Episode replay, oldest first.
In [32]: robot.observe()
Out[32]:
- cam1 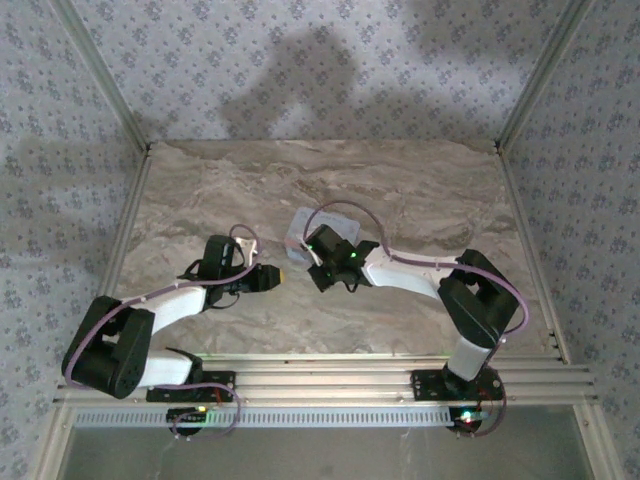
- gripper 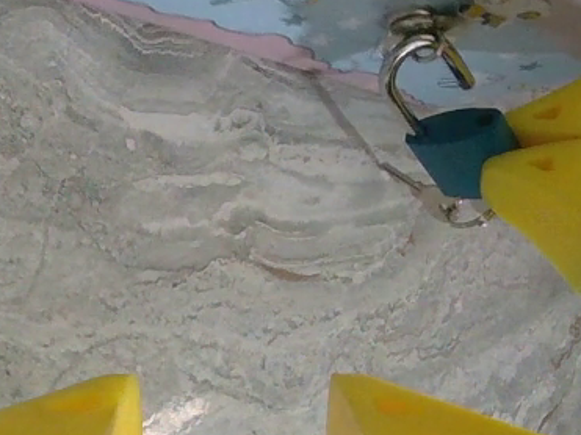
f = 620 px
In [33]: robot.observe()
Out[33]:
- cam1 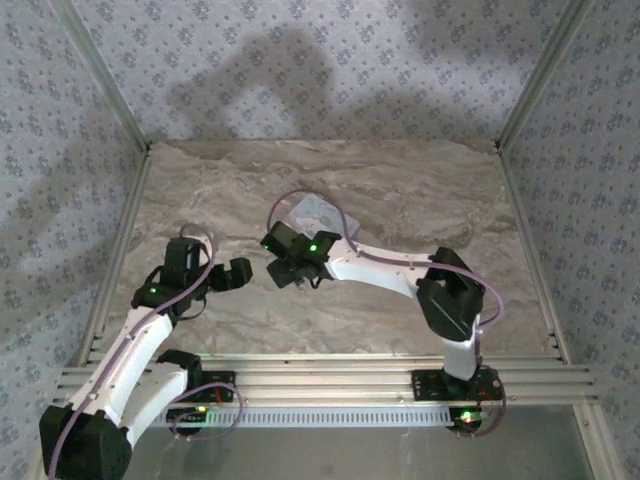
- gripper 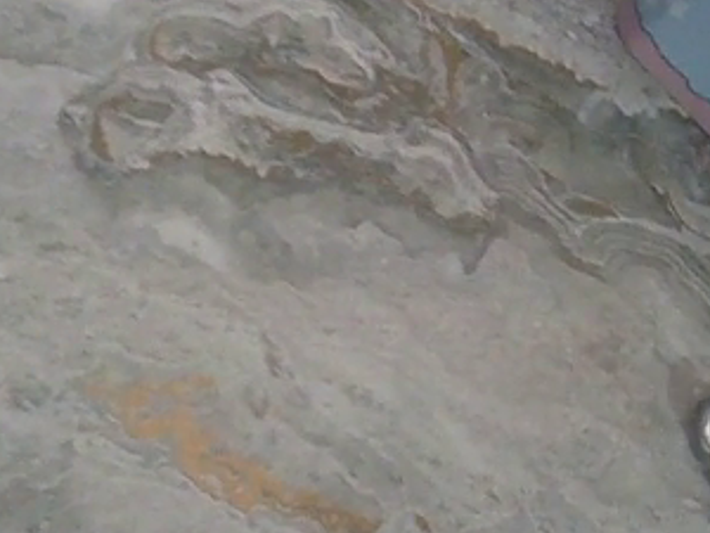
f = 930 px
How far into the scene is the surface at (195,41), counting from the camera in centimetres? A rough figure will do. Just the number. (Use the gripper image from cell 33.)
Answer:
22
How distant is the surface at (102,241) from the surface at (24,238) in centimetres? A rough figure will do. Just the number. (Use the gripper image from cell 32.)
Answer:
2
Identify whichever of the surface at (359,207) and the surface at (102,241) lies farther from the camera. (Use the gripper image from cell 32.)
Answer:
surface at (359,207)
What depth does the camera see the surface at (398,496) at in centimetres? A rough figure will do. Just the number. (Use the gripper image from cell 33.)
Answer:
21
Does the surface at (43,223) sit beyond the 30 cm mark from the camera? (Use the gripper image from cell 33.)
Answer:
no
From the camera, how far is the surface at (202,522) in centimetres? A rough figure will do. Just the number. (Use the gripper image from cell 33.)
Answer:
19
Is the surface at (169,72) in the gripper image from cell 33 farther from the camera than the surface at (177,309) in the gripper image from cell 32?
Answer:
yes
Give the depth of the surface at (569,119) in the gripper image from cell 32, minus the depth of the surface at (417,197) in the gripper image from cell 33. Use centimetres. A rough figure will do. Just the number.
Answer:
-8
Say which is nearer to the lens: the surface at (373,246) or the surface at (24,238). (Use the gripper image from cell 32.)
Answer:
surface at (24,238)
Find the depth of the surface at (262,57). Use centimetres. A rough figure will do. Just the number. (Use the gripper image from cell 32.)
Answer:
17
